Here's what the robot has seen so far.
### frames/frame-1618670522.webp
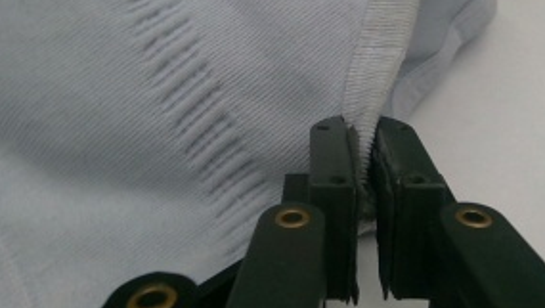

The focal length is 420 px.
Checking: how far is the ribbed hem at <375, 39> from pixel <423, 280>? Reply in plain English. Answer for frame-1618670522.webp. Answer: About 2.7 in.
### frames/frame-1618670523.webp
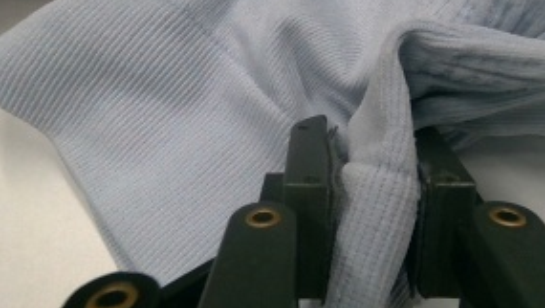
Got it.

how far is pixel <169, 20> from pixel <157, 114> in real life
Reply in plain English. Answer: Best guess: 1.1 in.
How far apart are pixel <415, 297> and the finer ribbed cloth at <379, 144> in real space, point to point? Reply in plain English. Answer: That's roughly 1.2 in.
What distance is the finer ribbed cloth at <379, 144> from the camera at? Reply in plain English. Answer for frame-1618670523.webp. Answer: 3.1 in.
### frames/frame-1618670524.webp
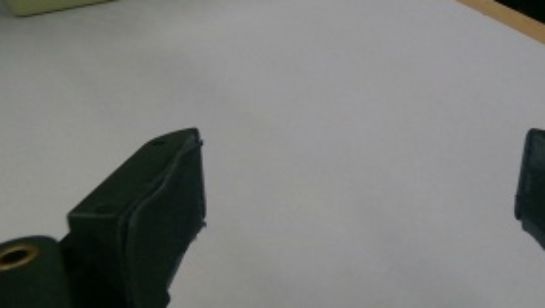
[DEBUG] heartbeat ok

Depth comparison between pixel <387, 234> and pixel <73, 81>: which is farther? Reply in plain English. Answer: Pixel <73, 81> is further.
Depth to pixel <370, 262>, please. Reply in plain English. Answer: The depth is 7.5 in.
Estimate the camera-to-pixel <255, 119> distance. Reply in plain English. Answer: About 10.1 in.
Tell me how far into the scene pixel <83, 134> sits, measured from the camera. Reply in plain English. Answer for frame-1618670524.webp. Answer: Maybe 9.4 in.
